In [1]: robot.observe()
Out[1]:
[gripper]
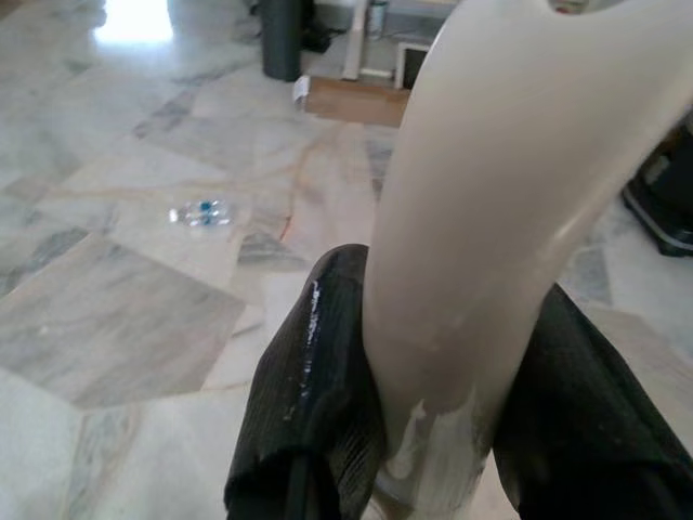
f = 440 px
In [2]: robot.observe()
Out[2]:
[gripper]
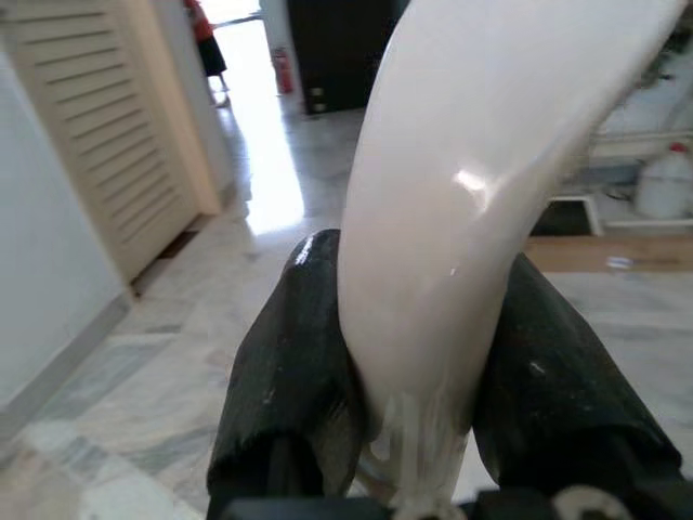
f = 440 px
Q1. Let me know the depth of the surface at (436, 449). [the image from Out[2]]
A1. 6.6 centimetres from the camera.

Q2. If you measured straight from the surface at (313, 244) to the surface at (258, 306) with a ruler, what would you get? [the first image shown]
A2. About 19.5 centimetres, straight-line.

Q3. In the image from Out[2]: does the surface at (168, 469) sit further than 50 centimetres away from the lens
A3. yes

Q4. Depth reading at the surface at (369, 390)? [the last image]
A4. The camera is 6.1 centimetres from the surface at (369, 390).

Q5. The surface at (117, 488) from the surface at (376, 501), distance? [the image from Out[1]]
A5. I'd say 76.3 centimetres.

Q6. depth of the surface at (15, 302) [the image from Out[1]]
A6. 84.4 centimetres.

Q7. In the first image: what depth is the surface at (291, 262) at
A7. Maybe 95.1 centimetres.

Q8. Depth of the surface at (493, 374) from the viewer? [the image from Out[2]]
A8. Somewhere near 6.5 centimetres.

